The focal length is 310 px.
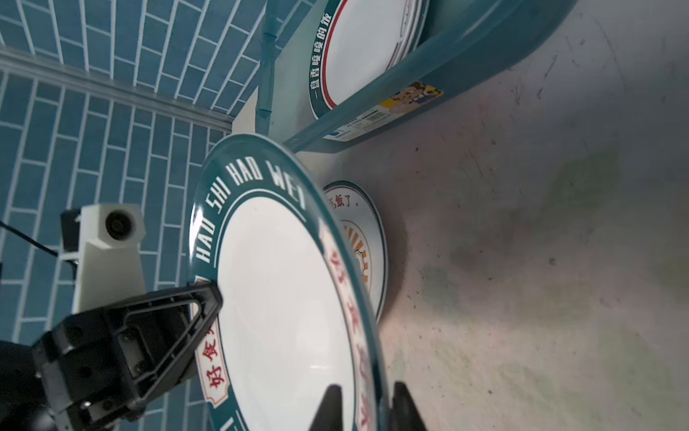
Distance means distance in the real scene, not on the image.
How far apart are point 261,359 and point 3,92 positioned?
0.818 meters

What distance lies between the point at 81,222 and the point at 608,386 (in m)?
0.328

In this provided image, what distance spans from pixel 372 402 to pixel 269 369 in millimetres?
113

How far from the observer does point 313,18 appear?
49.7 centimetres

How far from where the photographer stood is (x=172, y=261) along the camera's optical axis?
0.744m

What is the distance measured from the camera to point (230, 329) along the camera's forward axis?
207 millimetres

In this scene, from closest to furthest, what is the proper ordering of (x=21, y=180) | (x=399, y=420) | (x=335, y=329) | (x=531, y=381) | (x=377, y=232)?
1. (x=399, y=420)
2. (x=335, y=329)
3. (x=531, y=381)
4. (x=377, y=232)
5. (x=21, y=180)

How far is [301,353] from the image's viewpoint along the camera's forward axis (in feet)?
0.511

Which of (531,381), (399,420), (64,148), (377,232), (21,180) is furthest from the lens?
(64,148)

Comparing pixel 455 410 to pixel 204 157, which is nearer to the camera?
pixel 455 410

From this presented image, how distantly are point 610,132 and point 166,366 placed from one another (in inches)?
11.79

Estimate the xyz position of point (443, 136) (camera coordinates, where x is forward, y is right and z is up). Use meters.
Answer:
(0.260, 0.084, 0.062)

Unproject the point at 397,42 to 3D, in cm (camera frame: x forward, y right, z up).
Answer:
(28.4, 4.9, 14.8)

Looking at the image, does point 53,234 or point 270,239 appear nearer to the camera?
point 270,239

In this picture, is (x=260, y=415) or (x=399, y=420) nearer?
(x=399, y=420)

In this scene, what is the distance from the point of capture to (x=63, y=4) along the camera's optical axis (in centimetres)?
54.1

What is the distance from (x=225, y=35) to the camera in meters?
0.601

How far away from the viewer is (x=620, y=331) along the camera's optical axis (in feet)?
0.504

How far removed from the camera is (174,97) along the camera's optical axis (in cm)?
78.4

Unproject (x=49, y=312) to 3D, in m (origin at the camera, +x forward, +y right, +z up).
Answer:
(0.609, -0.558, -0.171)

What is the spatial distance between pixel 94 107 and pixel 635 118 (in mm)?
913

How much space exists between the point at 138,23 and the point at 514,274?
0.709m

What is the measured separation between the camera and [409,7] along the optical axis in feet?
0.902
